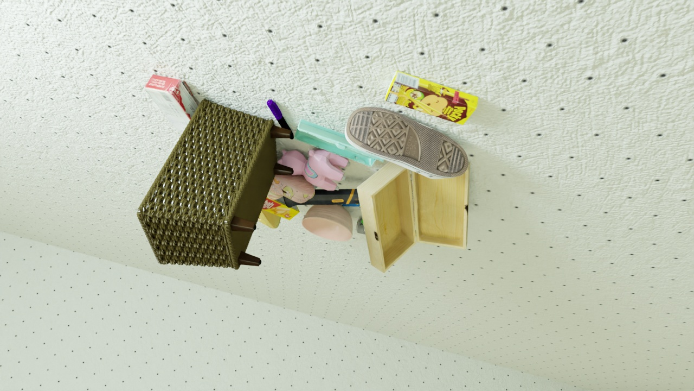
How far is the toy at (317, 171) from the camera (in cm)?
115.4
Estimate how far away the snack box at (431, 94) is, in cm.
86.0
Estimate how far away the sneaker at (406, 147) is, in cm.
97.8
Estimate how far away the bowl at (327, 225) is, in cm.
141.1
